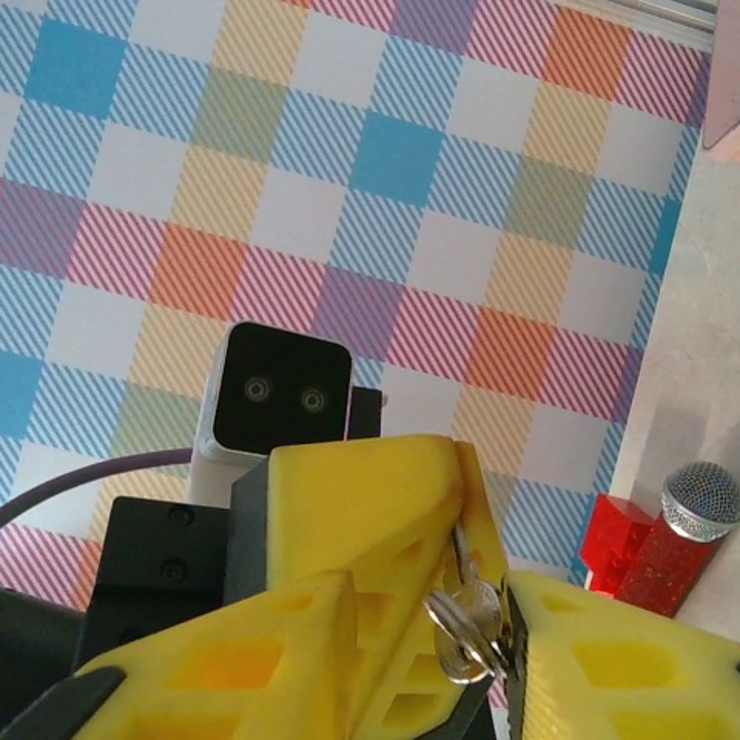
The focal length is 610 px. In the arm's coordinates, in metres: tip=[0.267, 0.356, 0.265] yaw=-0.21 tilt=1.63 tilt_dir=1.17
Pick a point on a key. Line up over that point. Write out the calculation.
Key: pixel (463, 620)
Where the gripper would land: (441, 604)
Gap right in the picture ≈ 0.001 m
Gap up in the picture ≈ -0.006 m
Picture right, in the arm's axes = (cos(yaw), sin(yaw)) = (cos(-0.21), sin(-0.21)) = (0.978, -0.208)
Picture up, in the arm's axes = (-sin(yaw), cos(yaw)) = (0.208, 0.978)
Move = gap right × picture right + gap up × picture up = 0.001 × (0.978, -0.208) + (-0.006) × (0.208, 0.978) = (0.000, -0.006) m
Goal = tip + move = (0.267, 0.356) + (0.000, -0.006) = (0.267, 0.350) m
Distance to move = √(0.000² + (-0.006)²) = 0.006 m
Already lined up (within 0.02 m)? 0.006 < 0.02, so yes
